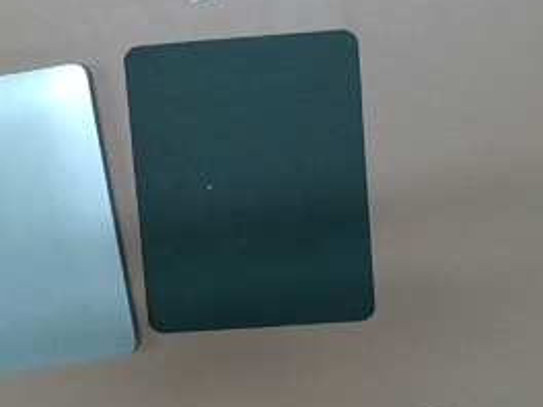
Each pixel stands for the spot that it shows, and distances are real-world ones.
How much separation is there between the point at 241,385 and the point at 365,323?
0.100m

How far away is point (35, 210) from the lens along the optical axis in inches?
21.92

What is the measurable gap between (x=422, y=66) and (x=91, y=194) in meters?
0.247

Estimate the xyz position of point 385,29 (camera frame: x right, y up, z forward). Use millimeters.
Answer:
(78, 120, 545)

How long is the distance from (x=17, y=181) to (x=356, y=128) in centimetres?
24.0

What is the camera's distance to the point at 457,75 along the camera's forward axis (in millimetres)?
551

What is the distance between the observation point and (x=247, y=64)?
21.57 inches

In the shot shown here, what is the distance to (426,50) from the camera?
547 mm

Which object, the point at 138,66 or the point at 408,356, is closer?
the point at 138,66

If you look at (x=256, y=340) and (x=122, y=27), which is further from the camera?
(x=256, y=340)

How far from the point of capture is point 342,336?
1.923 feet

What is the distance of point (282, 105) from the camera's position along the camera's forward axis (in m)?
0.553

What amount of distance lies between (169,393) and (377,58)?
11.20 inches

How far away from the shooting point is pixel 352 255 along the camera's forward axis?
574mm

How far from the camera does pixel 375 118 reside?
0.556m

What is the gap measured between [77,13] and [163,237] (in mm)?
169

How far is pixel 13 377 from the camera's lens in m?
0.591

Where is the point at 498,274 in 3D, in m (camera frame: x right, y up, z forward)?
(0.160, -0.049, 0.578)

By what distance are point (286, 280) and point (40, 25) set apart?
251 millimetres

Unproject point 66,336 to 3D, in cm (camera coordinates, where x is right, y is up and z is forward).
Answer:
(-14.7, -9.4, 57.6)
